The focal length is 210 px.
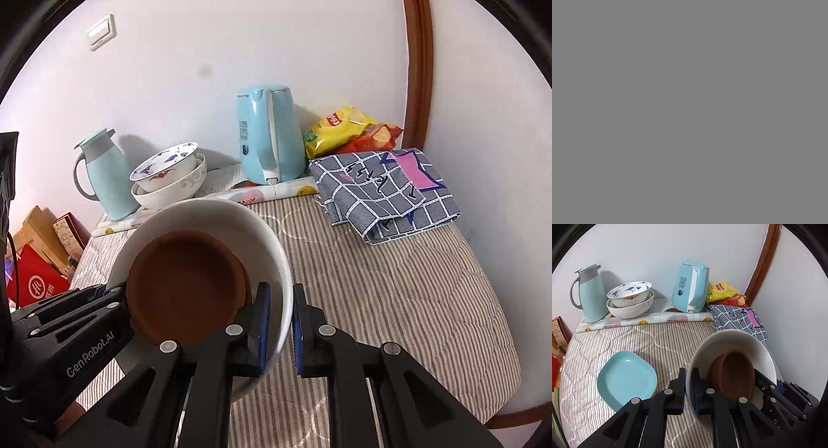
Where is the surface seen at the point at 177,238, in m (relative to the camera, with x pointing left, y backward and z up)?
(0.062, -0.117, -0.002)

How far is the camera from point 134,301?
0.316 feet

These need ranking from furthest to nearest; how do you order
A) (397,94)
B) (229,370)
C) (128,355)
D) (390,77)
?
(397,94)
(390,77)
(128,355)
(229,370)

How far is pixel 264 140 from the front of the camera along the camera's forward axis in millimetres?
319

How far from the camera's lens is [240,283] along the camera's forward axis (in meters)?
0.11

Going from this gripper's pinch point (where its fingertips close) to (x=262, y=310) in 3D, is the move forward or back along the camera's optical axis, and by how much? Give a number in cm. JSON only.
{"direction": "back", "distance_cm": 3.8}

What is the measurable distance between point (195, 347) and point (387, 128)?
0.49 meters

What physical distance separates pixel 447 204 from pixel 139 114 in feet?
2.44

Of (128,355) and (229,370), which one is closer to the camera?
(229,370)

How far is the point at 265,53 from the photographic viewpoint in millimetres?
357

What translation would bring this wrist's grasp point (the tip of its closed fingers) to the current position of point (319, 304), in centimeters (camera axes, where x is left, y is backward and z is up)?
(-5.2, -14.0, -5.5)

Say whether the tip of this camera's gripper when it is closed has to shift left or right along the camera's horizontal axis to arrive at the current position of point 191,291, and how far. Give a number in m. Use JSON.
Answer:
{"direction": "left", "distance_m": 0.054}

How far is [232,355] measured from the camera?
0.219 ft

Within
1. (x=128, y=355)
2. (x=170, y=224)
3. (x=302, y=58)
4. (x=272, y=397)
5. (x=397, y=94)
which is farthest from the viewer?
(x=397, y=94)

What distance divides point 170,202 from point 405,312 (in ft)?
1.52

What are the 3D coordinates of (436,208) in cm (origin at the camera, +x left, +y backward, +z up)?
(-29.2, -31.9, 5.0)

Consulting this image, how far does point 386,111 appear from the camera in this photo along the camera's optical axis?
1.575ft

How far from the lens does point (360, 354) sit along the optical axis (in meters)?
0.07

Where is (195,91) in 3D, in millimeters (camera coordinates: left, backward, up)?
(204, -397, 348)

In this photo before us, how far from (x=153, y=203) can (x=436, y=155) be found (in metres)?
0.73

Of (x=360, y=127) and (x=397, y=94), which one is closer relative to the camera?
(x=360, y=127)

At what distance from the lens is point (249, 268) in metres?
0.13

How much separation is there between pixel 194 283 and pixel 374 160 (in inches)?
14.65

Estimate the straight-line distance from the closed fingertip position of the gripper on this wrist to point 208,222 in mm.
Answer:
67

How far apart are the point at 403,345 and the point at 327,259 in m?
0.17

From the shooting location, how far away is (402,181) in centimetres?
34.6

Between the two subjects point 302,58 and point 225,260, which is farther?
point 302,58
